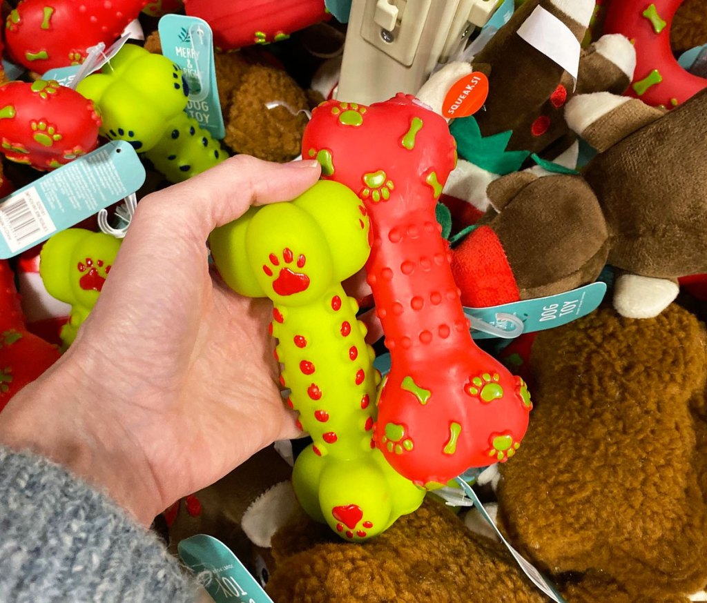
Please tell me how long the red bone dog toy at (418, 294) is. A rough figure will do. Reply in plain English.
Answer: around 6 inches
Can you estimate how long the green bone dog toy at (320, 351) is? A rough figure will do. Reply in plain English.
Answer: 5 inches end to end.
